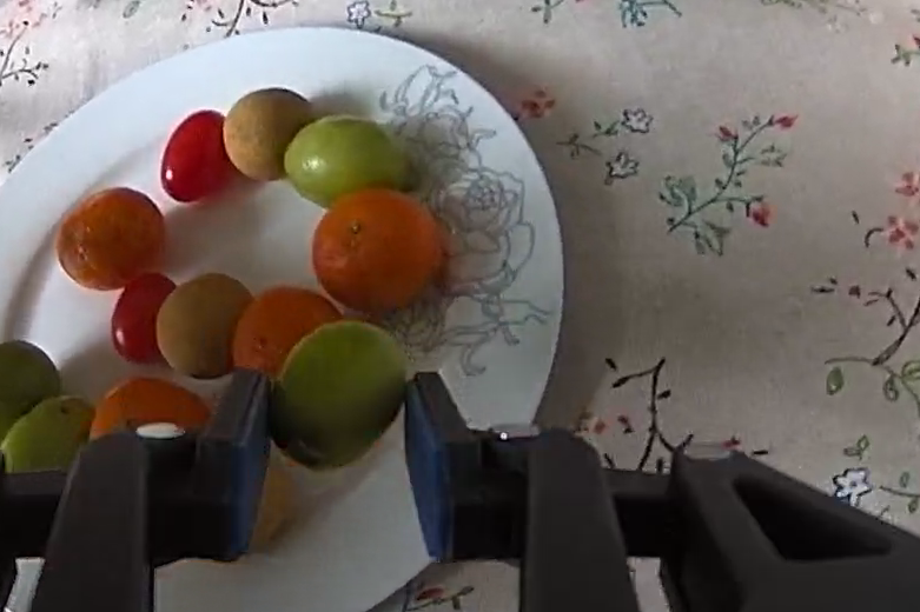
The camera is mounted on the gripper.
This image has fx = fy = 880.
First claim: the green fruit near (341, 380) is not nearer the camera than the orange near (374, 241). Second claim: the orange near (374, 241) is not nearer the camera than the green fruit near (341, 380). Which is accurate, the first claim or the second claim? the second claim
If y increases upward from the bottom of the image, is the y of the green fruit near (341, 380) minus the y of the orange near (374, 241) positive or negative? negative
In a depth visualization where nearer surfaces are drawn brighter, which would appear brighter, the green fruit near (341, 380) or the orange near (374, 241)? the green fruit
